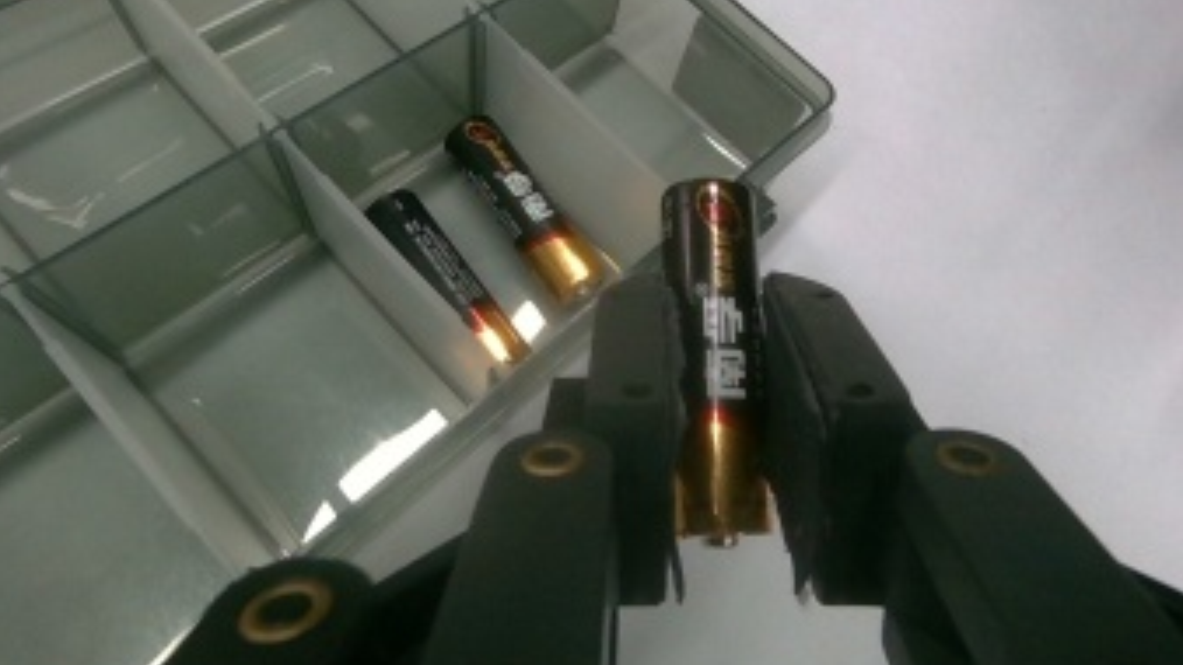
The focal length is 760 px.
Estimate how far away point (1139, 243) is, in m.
0.227
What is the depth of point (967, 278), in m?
0.209
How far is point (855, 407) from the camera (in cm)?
7.1
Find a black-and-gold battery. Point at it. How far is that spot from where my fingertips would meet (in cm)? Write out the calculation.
Where the fingertips would meet: pixel (705, 341), depth ≈ 11.4 cm
Black-and-gold battery: pixel (708, 264), depth ≈ 9.1 cm
Forward = object depth − fingertip depth = 9.1 − 11.4 = -2.3 cm
Right of the fingertips ≈ -0.2 cm
Down from the fingertips ≈ -1.1 cm
Straight-line distance = √(forward² + right² + down²) = √((-2.3)² + (-0.2)² + (-1.1)²) = 2.6 cm
